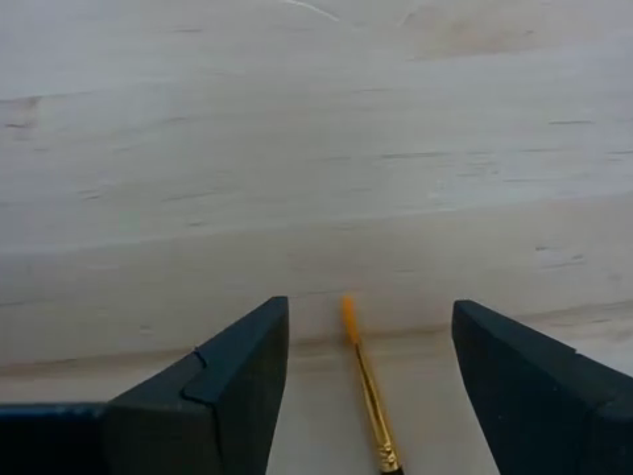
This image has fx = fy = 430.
Query: how far to strafe and how far to raise or lower to aim at the thin paintbrush seen at (x=387, y=449)
[A] right by 4 mm / down by 36 mm [B] right by 4 mm / up by 36 mm
Result: A
